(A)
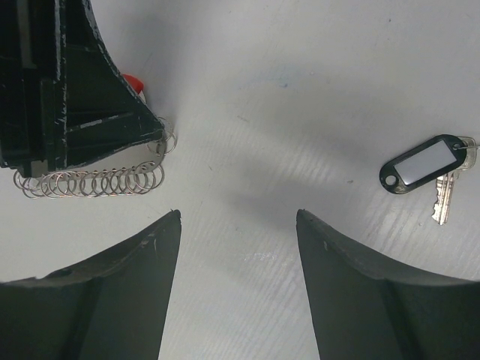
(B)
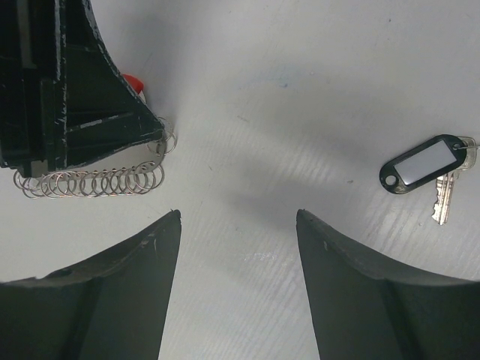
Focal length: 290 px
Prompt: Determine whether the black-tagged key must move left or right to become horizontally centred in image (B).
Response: Left.

